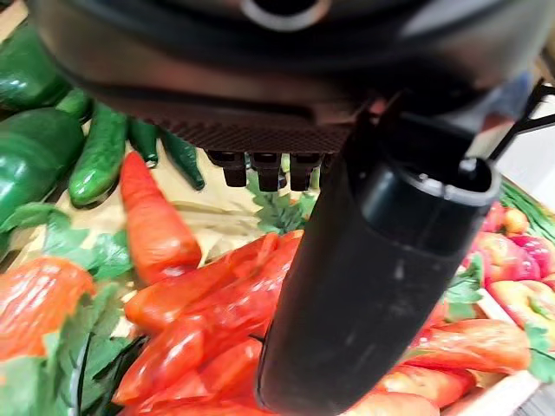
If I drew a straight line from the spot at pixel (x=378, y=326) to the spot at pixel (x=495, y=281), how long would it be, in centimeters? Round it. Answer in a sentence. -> The real-world distance between the spot at pixel (x=378, y=326) and the spot at pixel (x=495, y=281) is approximately 28 centimeters.
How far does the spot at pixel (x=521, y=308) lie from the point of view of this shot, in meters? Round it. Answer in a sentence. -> The spot at pixel (x=521, y=308) lies at roughly 0.24 meters from the camera.
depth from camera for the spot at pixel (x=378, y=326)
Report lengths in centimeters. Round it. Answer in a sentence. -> The spot at pixel (x=378, y=326) lies at roughly 7 centimeters from the camera.
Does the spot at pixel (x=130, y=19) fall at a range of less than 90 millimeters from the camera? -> Yep.
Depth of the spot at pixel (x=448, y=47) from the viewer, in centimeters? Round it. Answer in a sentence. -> Relative to the camera, the spot at pixel (x=448, y=47) sits at a depth of 4 centimeters.
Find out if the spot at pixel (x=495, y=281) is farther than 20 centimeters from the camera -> Yep.
